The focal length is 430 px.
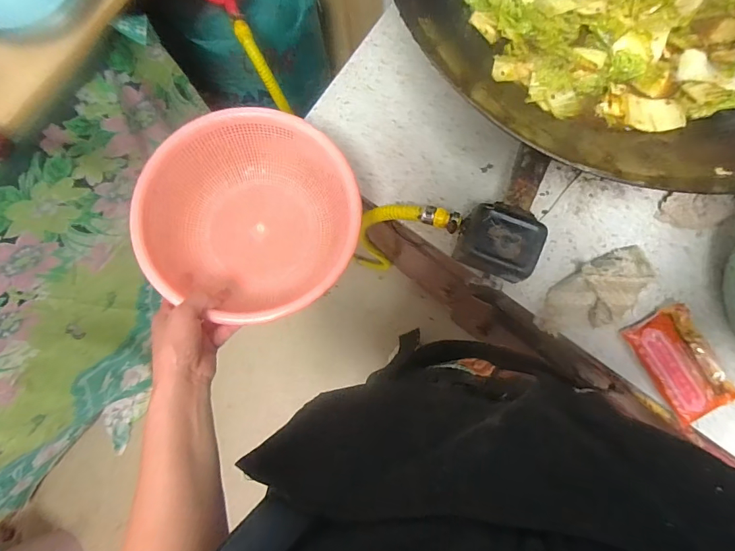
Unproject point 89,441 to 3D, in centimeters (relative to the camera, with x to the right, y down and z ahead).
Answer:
(-89.8, 53.5, 135.7)

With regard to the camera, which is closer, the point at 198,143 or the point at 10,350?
the point at 198,143

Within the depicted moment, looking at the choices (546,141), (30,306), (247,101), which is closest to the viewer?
(546,141)

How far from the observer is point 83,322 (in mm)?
918

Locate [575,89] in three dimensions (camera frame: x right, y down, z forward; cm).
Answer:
(21.7, -19.5, 45.0)

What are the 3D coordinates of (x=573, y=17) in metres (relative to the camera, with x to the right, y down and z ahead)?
(0.217, -0.273, 0.455)

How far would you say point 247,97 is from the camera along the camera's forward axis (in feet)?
3.20

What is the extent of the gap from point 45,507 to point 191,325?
55.06 inches

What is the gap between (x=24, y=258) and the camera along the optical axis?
27.19 inches

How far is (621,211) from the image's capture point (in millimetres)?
586

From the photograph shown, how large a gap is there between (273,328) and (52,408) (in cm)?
55.0

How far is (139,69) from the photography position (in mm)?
665

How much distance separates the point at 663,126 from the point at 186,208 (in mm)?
529

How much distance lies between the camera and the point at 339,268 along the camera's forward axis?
458 millimetres

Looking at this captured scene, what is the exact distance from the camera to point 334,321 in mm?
1296

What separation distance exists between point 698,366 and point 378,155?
0.49 metres

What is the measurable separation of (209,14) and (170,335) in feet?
2.35

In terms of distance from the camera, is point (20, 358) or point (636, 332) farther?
point (20, 358)

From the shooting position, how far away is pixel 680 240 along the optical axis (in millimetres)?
578

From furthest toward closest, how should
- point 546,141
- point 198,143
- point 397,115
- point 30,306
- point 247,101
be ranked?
point 247,101
point 30,306
point 397,115
point 198,143
point 546,141

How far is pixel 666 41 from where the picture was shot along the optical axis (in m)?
0.44

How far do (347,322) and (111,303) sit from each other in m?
0.63

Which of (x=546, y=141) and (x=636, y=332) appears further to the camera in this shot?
(x=636, y=332)
